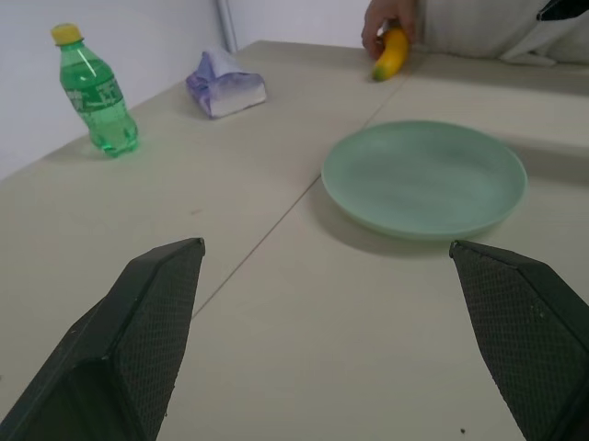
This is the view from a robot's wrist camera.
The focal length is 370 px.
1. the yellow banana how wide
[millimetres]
approximately 46 mm
